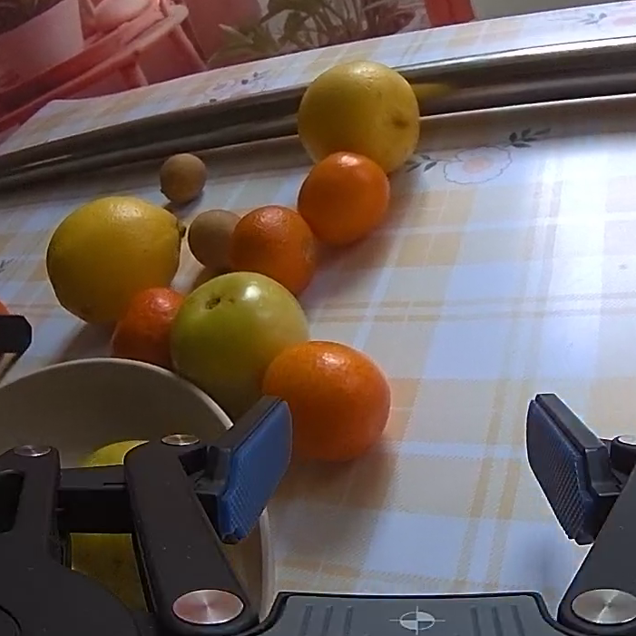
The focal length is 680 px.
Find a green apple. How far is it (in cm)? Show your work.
Position in the image: (236, 321)
Opposite edges: (192, 383), (277, 282)
Apparent size = sqrt((277 - 192)^2 + (383 - 282)^2) = 132 px
Physical size: about 4.3 cm
Depth = focal length * physical size / apparent size = 680 * 4.3 / 132 = 22.2 cm
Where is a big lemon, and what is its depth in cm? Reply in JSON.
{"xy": [114, 248], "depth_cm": 26.5}
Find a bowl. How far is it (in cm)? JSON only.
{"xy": [74, 407], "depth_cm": 22.8}
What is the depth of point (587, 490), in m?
0.093
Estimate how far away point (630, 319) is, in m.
0.212
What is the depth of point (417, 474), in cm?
19.1
